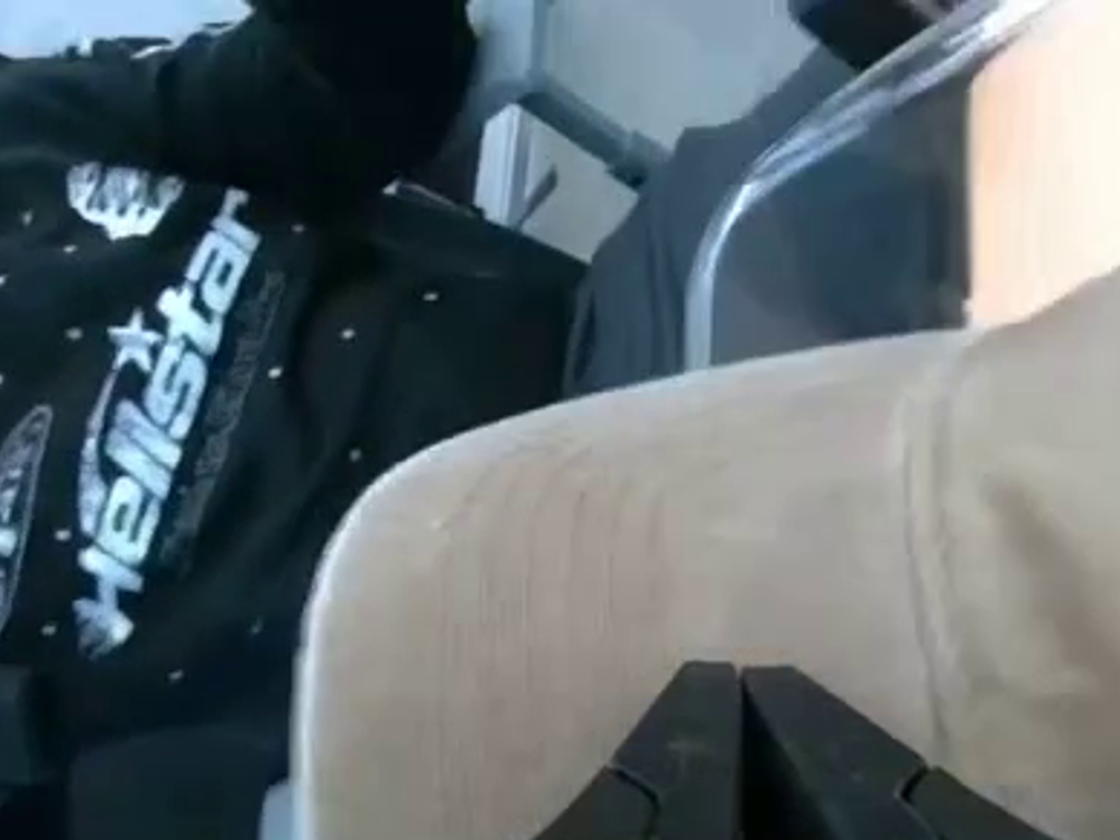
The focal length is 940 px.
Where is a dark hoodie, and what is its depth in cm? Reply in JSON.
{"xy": [180, 330], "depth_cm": 67.8}
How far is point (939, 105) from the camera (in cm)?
27.4
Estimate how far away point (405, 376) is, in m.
0.693
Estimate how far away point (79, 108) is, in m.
0.685
